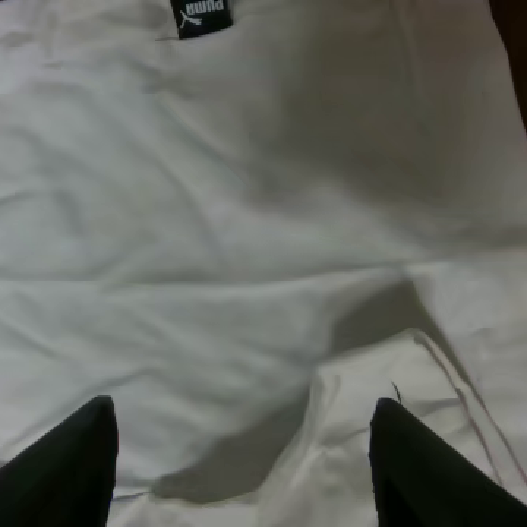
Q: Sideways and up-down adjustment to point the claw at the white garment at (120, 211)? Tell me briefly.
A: Go 4.4 centimeters to the left and 1.8 centimeters up.
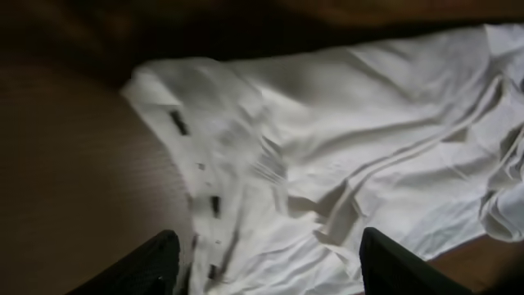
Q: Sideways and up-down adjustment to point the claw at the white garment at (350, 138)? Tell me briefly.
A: Go 4.8 centimeters to the right and 1.2 centimeters up.
